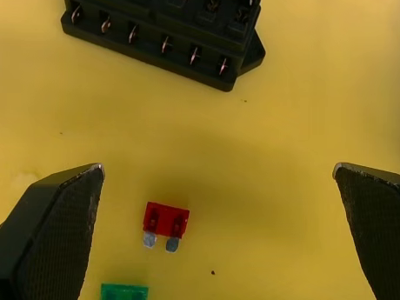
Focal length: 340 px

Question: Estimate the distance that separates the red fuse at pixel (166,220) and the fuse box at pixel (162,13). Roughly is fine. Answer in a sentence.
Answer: distance from the red fuse at pixel (166,220) to the fuse box at pixel (162,13) is roughly 0.09 meters

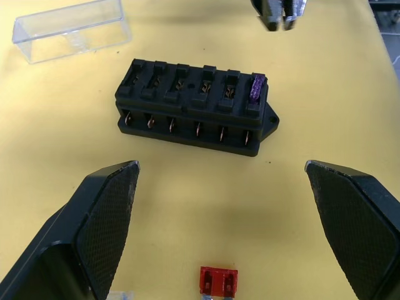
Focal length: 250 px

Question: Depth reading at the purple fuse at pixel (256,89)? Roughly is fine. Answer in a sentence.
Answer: The purple fuse at pixel (256,89) sits 0.14 meters from the camera.

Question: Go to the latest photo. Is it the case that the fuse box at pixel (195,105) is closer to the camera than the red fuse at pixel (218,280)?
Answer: No

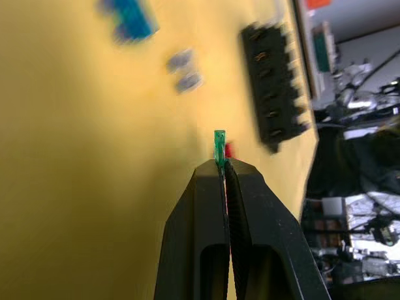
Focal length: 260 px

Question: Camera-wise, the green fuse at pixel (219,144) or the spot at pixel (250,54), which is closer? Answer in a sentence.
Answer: From the camera's viewpoint, the closer of the green fuse at pixel (219,144) and the spot at pixel (250,54) is the green fuse at pixel (219,144).

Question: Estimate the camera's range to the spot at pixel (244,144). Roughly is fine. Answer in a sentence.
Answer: The estimated depth of the spot at pixel (244,144) from the camera is 0.17 meters.

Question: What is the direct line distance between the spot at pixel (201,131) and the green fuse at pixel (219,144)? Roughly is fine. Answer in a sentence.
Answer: The estimated distance from the green fuse at pixel (219,144) to the spot at pixel (201,131) is 0.02 meters.

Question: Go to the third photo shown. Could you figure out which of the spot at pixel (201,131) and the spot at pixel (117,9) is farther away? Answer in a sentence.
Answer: In terms of distance to the camera, between the spot at pixel (201,131) and the spot at pixel (117,9) the larger belongs to the spot at pixel (201,131).

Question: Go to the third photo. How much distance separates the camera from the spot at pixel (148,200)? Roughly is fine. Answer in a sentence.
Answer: Measured from the camera, the spot at pixel (148,200) is 0.09 meters away.

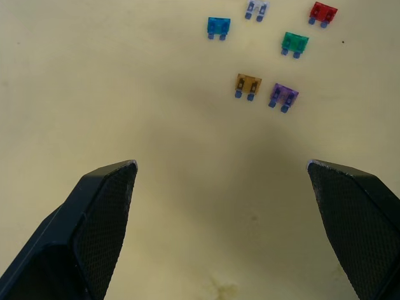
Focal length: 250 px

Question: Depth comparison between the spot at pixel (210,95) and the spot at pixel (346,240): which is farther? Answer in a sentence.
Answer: As for the spot at pixel (210,95) and the spot at pixel (346,240), the farther away is the spot at pixel (210,95).

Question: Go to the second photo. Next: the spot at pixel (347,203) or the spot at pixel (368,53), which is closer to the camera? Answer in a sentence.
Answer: Of the spot at pixel (347,203) and the spot at pixel (368,53), the camera is closer to the spot at pixel (347,203).

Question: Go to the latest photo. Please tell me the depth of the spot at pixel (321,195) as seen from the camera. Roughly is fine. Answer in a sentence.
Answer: The distance between the lens and the spot at pixel (321,195) is 0.09 meters.

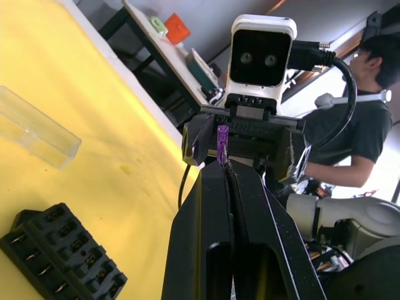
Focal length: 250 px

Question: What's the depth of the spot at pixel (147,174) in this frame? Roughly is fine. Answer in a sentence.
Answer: From the lens, the spot at pixel (147,174) is about 0.39 meters away.

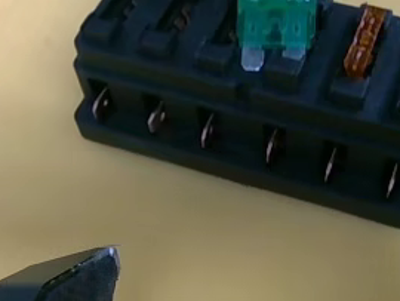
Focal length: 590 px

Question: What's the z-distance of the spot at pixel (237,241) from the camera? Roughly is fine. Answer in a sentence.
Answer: The spot at pixel (237,241) has a depth from the camera of 0.14 meters.

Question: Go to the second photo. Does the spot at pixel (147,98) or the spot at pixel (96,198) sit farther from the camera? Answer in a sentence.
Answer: Of the spot at pixel (147,98) and the spot at pixel (96,198), the one farther from the camera is the spot at pixel (147,98).

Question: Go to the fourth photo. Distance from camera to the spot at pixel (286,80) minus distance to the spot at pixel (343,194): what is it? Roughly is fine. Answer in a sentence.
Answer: How much farther the spot at pixel (286,80) is than the spot at pixel (343,194) from the camera: 0.11 meters.

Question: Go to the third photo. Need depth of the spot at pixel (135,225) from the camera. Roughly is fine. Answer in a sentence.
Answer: The depth at the spot at pixel (135,225) is 0.08 meters.

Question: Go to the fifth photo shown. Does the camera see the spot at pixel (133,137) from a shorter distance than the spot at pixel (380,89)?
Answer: Yes

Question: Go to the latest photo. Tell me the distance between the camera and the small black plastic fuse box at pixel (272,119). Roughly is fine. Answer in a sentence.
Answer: Seen from the camera, the small black plastic fuse box at pixel (272,119) lies at a depth of 0.14 meters.

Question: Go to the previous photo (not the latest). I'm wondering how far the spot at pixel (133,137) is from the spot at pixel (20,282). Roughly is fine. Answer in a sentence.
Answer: A straight line from the spot at pixel (20,282) to the spot at pixel (133,137) would be 0.28 meters long.

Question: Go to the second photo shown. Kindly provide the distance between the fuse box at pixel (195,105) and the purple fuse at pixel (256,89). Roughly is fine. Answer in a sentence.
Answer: The segment joining the fuse box at pixel (195,105) and the purple fuse at pixel (256,89) has a length of 0.03 meters.

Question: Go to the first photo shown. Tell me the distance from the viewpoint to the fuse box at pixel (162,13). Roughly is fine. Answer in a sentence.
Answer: Measured from the camera, the fuse box at pixel (162,13) is 0.15 meters away.

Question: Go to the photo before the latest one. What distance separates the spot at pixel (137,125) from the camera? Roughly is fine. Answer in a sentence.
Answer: The spot at pixel (137,125) has a depth from the camera of 0.48 meters.

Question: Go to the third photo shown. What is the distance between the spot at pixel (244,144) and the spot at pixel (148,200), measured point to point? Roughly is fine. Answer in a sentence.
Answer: Taking depth into account, the spot at pixel (244,144) and the spot at pixel (148,200) are 0.10 meters apart.

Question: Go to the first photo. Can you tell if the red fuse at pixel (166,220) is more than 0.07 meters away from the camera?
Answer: Yes

